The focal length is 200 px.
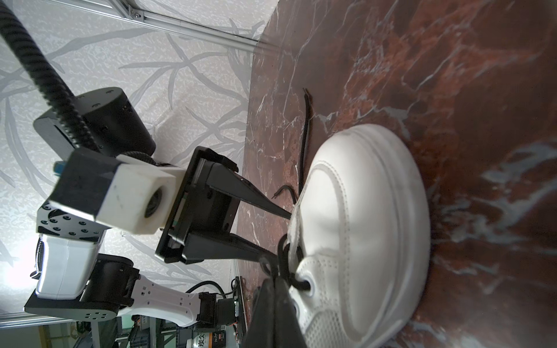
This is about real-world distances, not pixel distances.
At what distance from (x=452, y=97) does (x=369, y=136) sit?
1.58 inches

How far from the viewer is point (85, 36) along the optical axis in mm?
602

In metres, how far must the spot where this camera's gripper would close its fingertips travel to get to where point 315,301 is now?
0.025

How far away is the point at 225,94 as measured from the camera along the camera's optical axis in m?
0.742

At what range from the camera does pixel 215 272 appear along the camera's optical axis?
913 mm

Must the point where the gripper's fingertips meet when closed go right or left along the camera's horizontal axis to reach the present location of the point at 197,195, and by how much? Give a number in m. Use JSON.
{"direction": "left", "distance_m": 0.062}

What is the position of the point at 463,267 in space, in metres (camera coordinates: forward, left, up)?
(0.086, -0.084, -0.038)

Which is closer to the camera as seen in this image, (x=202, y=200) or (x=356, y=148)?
(x=356, y=148)

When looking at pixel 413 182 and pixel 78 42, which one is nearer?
pixel 413 182

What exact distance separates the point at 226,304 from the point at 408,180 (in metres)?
0.634

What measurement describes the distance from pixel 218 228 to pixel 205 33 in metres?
0.690

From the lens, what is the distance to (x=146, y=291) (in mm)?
427

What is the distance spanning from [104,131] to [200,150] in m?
0.080

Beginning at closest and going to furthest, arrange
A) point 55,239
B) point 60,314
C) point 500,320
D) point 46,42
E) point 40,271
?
point 500,320 → point 55,239 → point 40,271 → point 60,314 → point 46,42

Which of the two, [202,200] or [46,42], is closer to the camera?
[202,200]

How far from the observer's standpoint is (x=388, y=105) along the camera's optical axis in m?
0.128

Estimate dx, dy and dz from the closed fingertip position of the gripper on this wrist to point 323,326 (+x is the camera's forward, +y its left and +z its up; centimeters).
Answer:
(0.1, -2.6, -1.9)

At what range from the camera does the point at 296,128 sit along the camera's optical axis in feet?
0.889

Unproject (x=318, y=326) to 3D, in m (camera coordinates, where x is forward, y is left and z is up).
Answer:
(0.096, -0.023, -0.070)

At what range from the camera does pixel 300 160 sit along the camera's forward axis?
0.791 ft

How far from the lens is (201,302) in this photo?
542mm

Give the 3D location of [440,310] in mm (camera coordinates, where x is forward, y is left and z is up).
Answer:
(93, -81, -60)

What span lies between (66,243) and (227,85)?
0.645 m

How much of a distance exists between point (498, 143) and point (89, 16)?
93.0 cm

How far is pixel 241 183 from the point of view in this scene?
0.171m

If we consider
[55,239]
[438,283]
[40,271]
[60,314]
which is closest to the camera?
[438,283]

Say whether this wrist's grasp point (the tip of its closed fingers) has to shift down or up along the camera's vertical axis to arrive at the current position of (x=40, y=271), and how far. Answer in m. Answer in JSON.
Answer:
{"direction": "down", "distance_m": 0.068}
